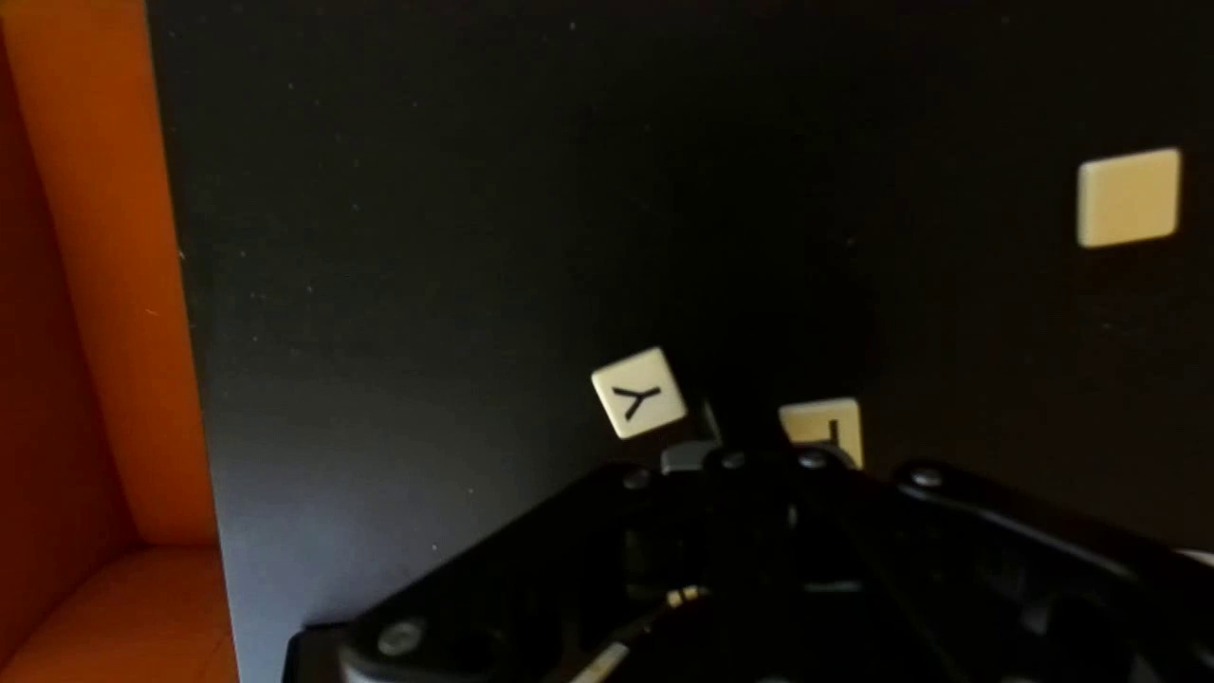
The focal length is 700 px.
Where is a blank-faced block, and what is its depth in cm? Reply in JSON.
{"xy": [1130, 196], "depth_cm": 15.5}
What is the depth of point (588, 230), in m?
0.166
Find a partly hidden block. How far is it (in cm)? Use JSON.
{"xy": [823, 426], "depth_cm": 17.6}
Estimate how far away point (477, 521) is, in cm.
19.3
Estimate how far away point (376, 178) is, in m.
0.165
